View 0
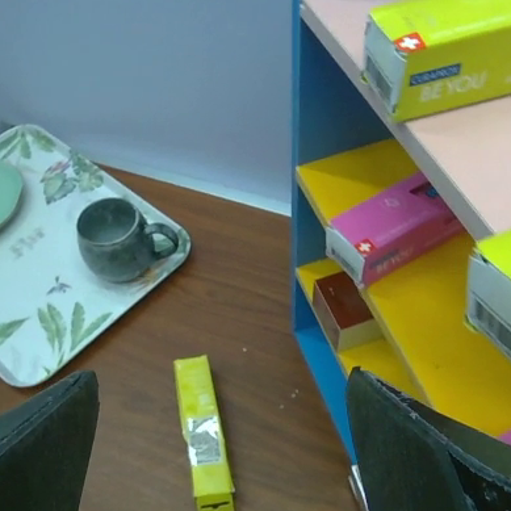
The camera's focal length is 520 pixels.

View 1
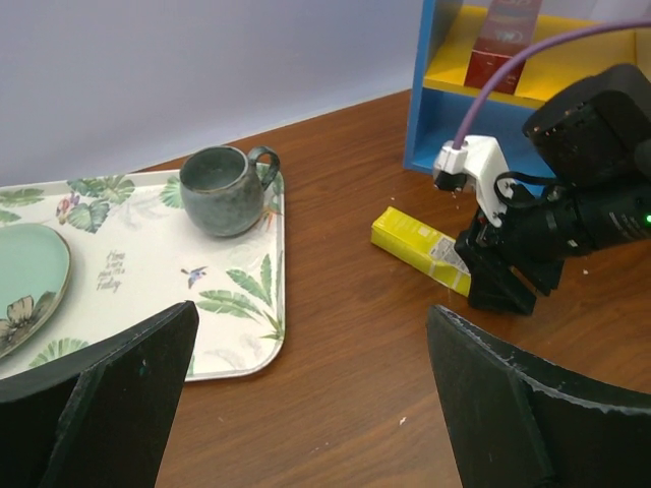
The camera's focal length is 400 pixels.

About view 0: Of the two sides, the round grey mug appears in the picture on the left.
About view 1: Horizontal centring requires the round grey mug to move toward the right.
